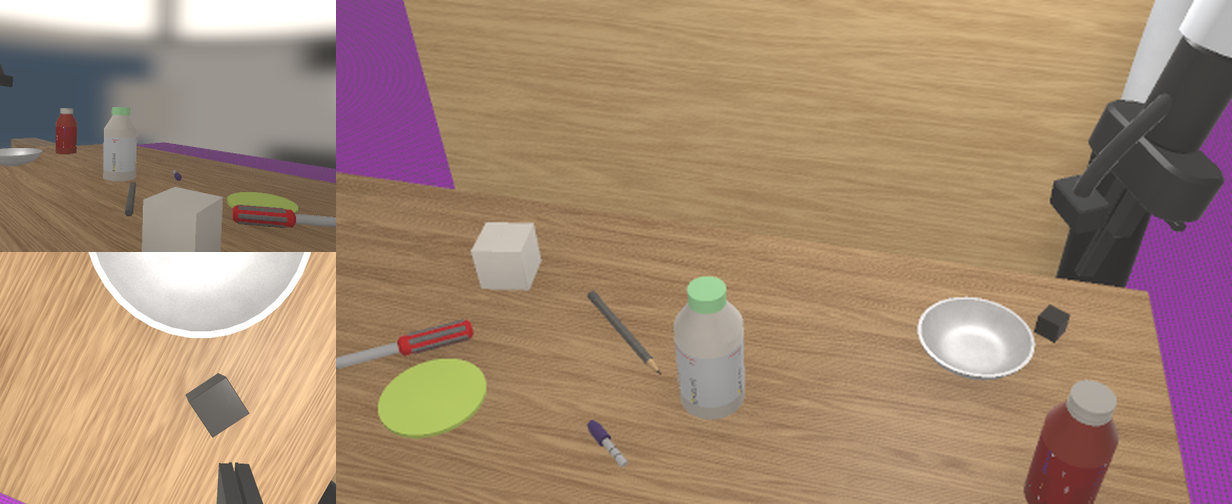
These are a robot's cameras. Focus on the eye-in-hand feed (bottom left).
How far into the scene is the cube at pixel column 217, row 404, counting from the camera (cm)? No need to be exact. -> 13 centimeters.
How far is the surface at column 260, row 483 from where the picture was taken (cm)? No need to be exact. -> 16 centimeters.
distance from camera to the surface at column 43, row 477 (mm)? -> 160 millimeters.
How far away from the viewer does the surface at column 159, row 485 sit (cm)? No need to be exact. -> 16 centimeters.
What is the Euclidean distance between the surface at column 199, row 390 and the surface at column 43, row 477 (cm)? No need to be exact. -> 10 centimeters.
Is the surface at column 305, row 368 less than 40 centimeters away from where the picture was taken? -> Yes.
